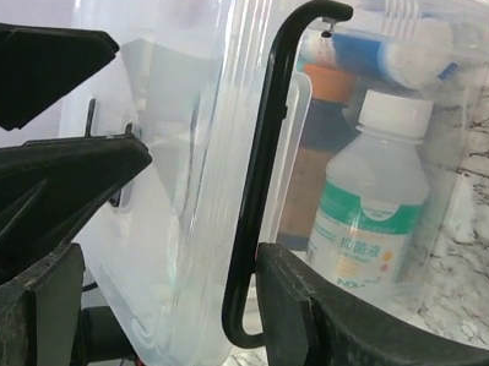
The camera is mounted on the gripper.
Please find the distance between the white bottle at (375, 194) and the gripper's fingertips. About 0.105 m.
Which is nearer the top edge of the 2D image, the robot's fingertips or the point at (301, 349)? The robot's fingertips.
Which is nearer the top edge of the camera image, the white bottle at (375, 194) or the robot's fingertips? The white bottle at (375, 194).
